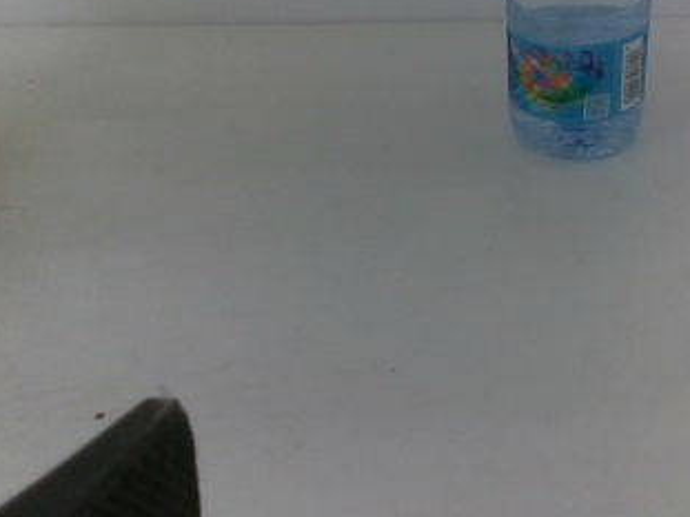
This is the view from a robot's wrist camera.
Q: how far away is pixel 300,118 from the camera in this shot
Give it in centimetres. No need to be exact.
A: ~53 cm
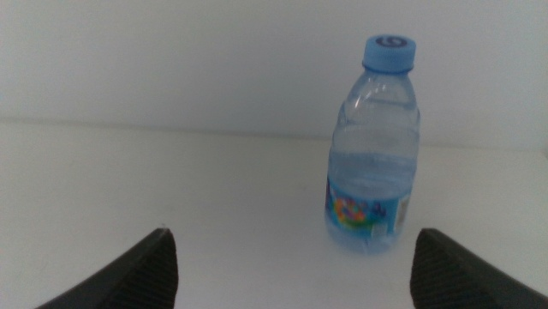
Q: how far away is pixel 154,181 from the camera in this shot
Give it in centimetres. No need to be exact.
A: ~41 cm
